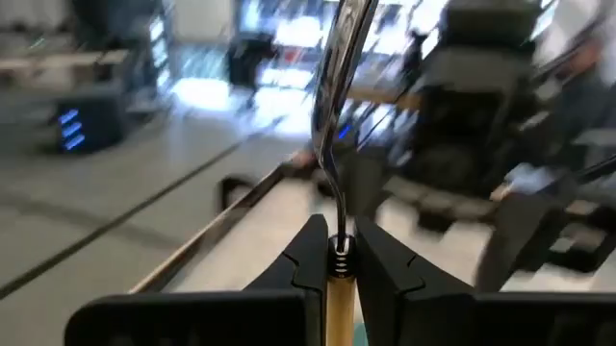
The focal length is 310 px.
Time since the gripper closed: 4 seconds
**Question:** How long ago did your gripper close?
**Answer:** 4 seconds ago

**Question:** Estimate how far from the lens the spot at column 286, row 88 is.
**Answer:** Looks like 4.47 meters.

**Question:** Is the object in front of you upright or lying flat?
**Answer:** Upright

**Question:** Which is nearer to us in this shot, the metal neck starts at column 339, row 261 or the spot at column 82, row 234?
**Answer:** Looks like the metal neck starts at column 339, row 261.

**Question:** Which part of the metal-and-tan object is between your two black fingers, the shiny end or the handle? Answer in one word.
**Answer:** Handle

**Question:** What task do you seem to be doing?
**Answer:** Holding up a utensil

